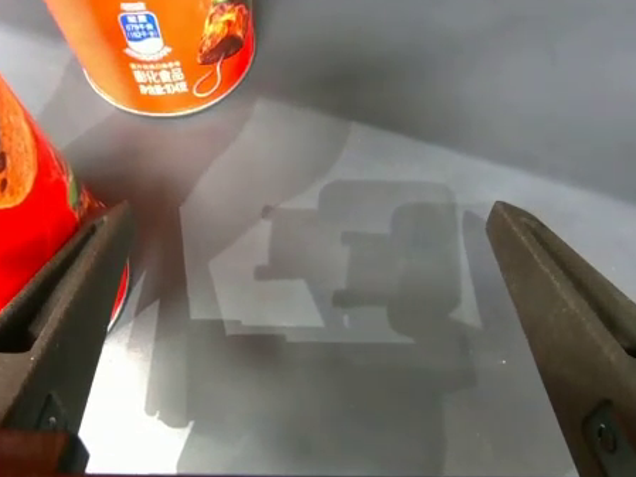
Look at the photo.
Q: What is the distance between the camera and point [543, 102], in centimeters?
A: 18.9 cm
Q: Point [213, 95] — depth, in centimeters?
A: 16.9 cm
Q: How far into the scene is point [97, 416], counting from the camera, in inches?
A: 5.2 in
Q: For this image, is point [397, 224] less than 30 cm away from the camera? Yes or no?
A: yes
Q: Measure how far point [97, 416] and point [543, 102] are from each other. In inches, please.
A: 7.7 in
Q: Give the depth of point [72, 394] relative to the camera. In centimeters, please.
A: 8.4 cm
